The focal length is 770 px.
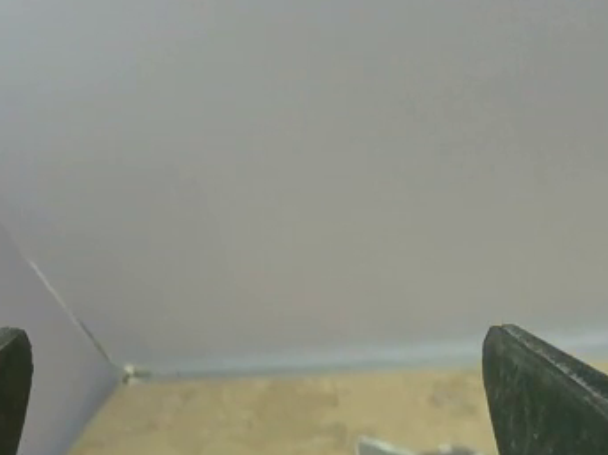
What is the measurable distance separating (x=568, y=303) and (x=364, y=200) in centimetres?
20.0

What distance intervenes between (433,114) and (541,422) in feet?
1.725

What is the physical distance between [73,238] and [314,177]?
359 mm

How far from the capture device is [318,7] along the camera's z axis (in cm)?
61.0

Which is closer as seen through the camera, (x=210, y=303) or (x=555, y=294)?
(x=555, y=294)

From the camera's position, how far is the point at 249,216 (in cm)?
77.9

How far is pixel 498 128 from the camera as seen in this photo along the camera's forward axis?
2.010ft

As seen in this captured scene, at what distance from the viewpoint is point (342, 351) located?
33.04 inches

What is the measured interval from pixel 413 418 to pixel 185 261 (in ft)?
1.022

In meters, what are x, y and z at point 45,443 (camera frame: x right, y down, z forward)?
(-0.329, 0.274, 0.948)

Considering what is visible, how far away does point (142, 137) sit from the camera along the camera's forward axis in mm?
771

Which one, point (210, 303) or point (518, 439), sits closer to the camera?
point (518, 439)

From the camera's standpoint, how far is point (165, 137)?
0.759 metres

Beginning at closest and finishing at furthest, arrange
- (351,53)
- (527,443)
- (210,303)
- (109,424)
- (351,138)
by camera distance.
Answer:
(527,443), (351,53), (351,138), (210,303), (109,424)

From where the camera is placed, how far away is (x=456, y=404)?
0.704 m

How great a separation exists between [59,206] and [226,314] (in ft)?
0.768

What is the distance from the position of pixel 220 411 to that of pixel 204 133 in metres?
0.327

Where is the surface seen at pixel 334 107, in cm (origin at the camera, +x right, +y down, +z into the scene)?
(2.4, -10.1, 66.0)

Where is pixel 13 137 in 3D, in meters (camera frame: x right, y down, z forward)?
(-0.327, -0.101, 0.851)

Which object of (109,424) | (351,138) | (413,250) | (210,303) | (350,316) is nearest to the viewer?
(351,138)

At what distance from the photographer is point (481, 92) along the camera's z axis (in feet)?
1.969

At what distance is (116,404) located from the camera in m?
0.987
